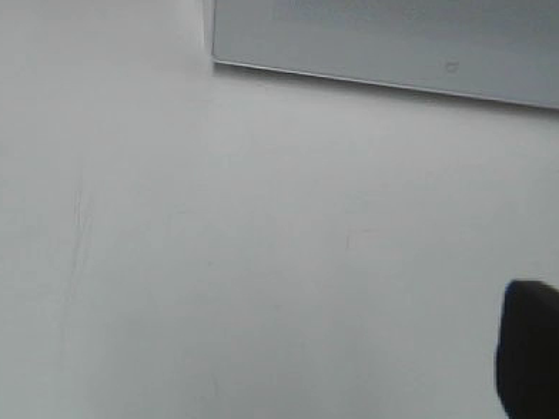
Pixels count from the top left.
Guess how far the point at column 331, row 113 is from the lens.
Depth: 53.1 cm.

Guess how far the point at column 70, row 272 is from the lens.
Depth: 42.5 cm.

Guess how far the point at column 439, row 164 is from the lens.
Depth: 51.0 cm.

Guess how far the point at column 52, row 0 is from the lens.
Depth: 58.8 cm.

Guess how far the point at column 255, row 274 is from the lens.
Depth: 43.8 cm.

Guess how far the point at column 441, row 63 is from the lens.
Depth: 52.3 cm.

